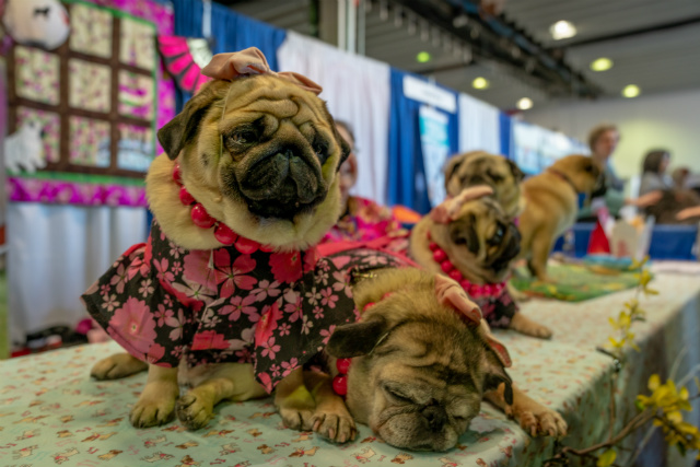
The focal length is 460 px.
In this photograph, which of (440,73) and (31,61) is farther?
(440,73)

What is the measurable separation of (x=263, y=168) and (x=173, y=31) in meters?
2.76

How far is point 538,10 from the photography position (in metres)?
5.73

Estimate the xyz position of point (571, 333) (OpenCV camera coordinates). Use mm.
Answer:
(878, 395, 1840)

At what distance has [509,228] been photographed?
1628 millimetres

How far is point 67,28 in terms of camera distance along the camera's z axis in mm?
2609

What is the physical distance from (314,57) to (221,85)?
3.34m

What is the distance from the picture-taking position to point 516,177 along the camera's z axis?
246 centimetres

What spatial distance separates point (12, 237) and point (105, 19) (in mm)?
1370

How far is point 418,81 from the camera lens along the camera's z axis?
5422 mm

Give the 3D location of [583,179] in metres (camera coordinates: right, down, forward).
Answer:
(1.67, -0.38, 3.32)

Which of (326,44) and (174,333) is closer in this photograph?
(174,333)

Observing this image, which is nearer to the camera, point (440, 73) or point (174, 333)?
point (174, 333)

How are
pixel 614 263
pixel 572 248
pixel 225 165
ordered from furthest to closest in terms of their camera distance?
pixel 572 248, pixel 614 263, pixel 225 165

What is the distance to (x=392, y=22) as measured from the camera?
213 inches

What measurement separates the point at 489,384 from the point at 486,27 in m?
5.78

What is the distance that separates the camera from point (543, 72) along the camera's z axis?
748cm

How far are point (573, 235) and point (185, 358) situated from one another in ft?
16.6

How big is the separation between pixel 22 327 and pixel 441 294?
2.58 m

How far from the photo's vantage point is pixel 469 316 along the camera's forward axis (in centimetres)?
92

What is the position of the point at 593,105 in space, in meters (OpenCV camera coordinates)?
(5.21, -2.74, 9.93)

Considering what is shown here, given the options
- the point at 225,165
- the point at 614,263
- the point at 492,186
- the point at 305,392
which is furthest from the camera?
the point at 614,263

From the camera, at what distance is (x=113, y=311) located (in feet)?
3.31
